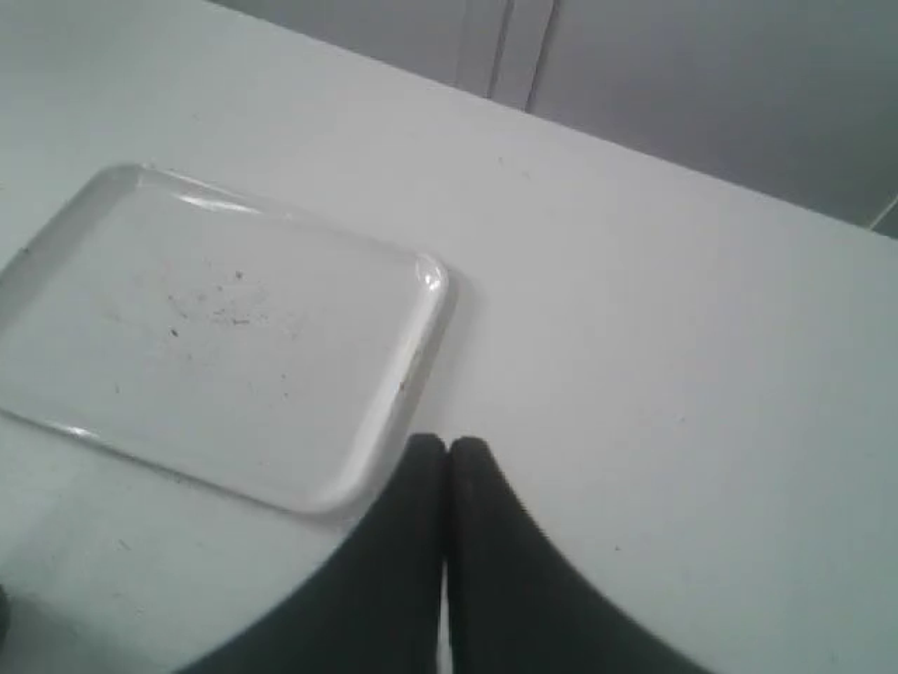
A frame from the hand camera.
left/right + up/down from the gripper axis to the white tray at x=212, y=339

13.7 centimetres to the left; 9.2 centimetres down

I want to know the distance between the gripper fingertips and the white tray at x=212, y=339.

32.8 centimetres

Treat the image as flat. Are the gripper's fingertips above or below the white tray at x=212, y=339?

below

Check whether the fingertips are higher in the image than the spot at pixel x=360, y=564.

yes

